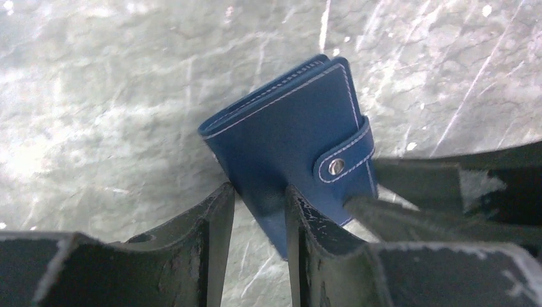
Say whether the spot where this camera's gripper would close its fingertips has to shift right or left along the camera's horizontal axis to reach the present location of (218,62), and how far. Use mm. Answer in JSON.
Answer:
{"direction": "left", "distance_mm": 18}

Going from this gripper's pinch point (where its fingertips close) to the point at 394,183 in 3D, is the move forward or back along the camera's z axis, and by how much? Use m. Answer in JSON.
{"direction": "forward", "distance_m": 0.027}

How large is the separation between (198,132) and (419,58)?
13.9 cm

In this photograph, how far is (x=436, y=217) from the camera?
0.433ft

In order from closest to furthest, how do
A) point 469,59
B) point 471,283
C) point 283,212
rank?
point 471,283, point 283,212, point 469,59

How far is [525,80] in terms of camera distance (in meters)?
0.215

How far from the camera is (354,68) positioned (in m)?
0.153

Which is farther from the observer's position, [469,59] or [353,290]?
[469,59]

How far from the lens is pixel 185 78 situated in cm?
12.2

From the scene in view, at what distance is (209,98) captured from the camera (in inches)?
5.11

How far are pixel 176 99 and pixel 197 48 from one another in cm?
2.4

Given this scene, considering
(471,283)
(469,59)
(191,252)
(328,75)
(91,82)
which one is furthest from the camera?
(469,59)

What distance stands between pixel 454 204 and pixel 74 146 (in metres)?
0.199

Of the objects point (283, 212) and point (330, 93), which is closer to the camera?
point (330, 93)

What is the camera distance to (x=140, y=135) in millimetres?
125

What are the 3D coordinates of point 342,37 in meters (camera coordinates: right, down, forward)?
(0.038, -0.061, 0.143)

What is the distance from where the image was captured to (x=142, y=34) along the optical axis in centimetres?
11.0

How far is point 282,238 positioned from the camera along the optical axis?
16.6 centimetres

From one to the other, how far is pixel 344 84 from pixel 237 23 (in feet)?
0.191

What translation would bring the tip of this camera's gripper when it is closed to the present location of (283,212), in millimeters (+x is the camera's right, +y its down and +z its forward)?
(14, 15, 8)

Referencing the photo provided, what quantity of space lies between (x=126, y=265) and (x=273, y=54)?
0.374 ft

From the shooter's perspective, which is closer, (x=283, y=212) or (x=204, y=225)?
(x=204, y=225)

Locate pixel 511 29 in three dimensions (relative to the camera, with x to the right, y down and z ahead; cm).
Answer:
(16.4, -8.6, 18.7)

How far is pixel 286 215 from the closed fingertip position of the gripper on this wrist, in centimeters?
2.3

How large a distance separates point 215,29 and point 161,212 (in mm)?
94

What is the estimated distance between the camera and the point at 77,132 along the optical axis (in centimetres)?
11.5

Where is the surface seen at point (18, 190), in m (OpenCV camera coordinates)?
(-0.106, 0.015, 0.115)
